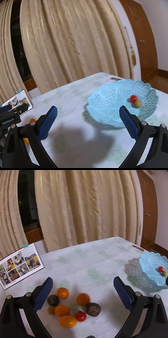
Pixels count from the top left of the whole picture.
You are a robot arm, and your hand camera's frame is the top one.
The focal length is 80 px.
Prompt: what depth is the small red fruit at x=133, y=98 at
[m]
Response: It's about 0.222 m away.

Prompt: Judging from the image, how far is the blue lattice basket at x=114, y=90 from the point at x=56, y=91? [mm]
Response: Straight line: 418 mm.

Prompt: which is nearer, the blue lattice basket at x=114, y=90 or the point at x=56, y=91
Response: Pretty sure it's the blue lattice basket at x=114, y=90.

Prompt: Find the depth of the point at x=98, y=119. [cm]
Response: The camera is 17.7 cm from the point at x=98, y=119.

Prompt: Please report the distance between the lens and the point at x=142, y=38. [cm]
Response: 109.8 cm or so.

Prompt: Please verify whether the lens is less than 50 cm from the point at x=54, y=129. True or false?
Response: true

